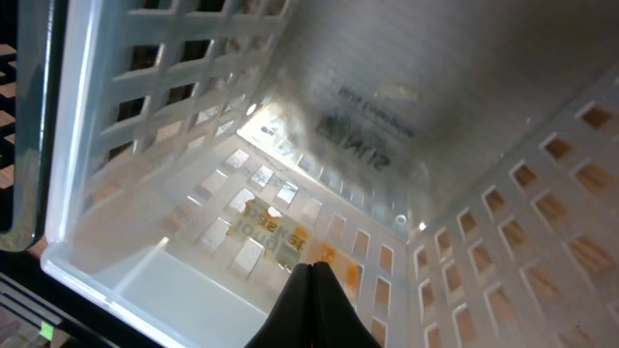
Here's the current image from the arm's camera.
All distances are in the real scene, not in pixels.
- Quick check: how far is the spot at (42, 38) from the spot at (286, 312)?
- About 73 millimeters
- What's the depth to the spot at (292, 333)?
- About 56 millimeters
- Guess how far the spot at (286, 312) is from the lens.
- About 63 millimeters
- So how far away from us is the spot at (42, 38) in this picture?
- About 62 millimeters
- What's the depth to the spot at (74, 123)?
- About 73 millimeters
- What distance separates the spot at (74, 123) from the spot at (292, 333)?
- About 68 millimeters
